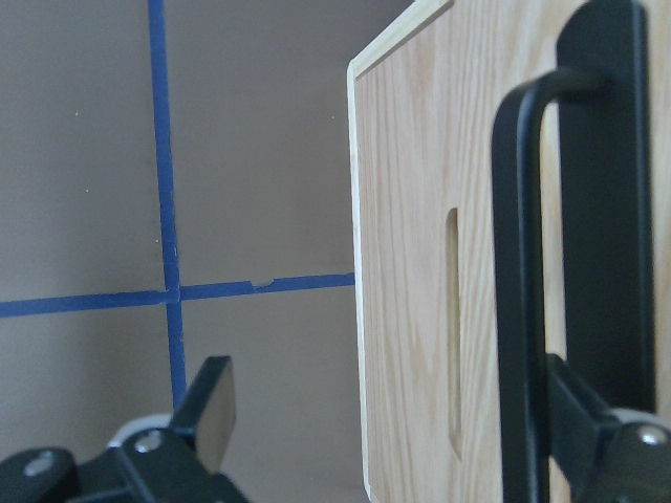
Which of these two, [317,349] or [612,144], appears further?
[317,349]

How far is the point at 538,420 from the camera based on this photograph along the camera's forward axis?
13.2 centimetres

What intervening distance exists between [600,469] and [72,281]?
0.316 metres

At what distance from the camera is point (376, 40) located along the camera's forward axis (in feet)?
0.978

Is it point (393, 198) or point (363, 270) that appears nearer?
point (393, 198)

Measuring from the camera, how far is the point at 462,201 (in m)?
0.218

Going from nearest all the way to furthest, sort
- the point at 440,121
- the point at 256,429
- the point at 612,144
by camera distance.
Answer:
the point at 612,144, the point at 440,121, the point at 256,429

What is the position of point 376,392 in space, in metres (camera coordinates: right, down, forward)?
(0.023, 0.100, 0.343)

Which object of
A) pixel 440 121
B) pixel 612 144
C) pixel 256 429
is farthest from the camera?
pixel 256 429

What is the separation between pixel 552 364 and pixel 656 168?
59 millimetres

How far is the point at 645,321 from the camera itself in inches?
5.24

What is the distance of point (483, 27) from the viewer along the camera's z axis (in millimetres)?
192

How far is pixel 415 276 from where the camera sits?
271 millimetres

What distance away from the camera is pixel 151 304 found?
12.93 inches

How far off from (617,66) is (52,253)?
0.317 m

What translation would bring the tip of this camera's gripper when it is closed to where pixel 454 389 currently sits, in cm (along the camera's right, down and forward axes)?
(4.3, 3.0, 8.2)

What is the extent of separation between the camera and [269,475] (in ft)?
1.189

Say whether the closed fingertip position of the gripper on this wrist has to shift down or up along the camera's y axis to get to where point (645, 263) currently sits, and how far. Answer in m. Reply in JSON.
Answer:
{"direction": "up", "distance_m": 0.035}

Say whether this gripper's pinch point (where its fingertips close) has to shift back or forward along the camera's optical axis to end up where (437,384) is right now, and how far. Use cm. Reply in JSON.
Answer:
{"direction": "forward", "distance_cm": 9.8}

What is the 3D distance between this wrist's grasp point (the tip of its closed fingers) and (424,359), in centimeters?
11.7

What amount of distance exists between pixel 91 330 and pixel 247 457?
0.464ft

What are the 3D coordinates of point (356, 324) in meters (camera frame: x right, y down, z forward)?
(0.010, 0.057, 0.373)

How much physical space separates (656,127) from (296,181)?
0.250 m

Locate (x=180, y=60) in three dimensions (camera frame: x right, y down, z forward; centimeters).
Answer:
(-10.7, -12.4, 32.1)

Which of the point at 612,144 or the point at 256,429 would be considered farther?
the point at 256,429

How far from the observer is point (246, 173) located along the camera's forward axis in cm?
33.9

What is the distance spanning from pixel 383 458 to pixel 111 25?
1.105ft
